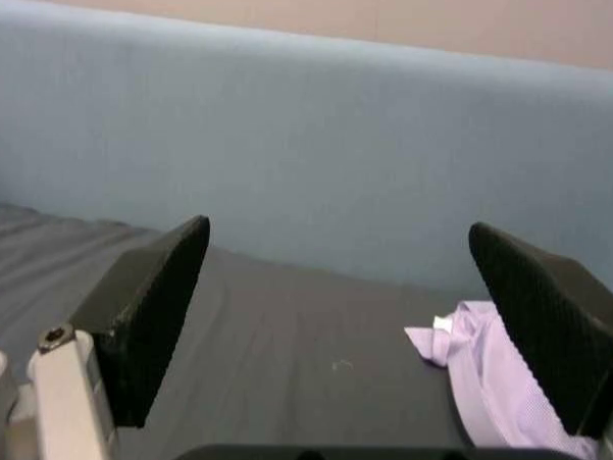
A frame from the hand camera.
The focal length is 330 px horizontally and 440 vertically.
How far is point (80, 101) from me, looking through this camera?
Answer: Approximately 72.5 cm.
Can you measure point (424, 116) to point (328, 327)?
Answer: I get 36.6 cm.
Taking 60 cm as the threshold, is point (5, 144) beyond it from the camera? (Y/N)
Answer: Y.
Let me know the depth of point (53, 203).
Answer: Estimated at 81.3 cm.
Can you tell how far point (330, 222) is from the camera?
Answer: I'd estimate 73.3 cm.
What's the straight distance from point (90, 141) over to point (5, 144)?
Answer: Around 22.1 cm, point to point.
